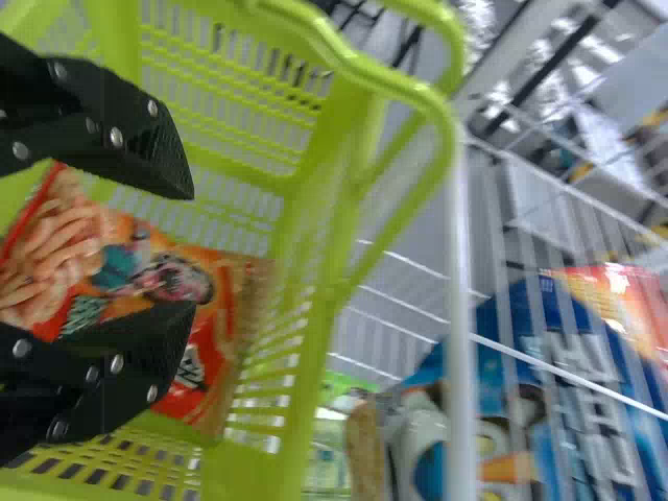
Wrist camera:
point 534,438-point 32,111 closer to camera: point 32,111
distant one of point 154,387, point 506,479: point 506,479
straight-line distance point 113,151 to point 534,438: 31 centimetres
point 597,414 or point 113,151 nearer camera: point 113,151
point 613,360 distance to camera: 28 centimetres
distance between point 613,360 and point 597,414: 4 centimetres
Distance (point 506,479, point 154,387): 26 centimetres
